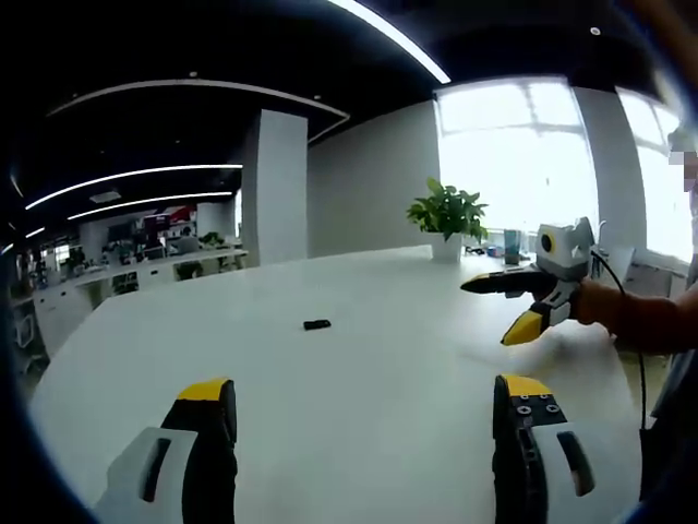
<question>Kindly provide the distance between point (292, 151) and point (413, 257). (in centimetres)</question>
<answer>roughly 225.8 centimetres</answer>
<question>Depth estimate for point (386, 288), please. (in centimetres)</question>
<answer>About 54.6 centimetres from the camera.</answer>
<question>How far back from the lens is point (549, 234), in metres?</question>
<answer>About 0.216 metres from the camera.</answer>
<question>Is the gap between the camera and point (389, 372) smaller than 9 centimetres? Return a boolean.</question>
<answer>false</answer>
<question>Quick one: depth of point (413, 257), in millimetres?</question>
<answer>The depth is 1084 millimetres.</answer>
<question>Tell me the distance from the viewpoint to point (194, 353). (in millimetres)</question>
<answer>Around 242 millimetres.</answer>
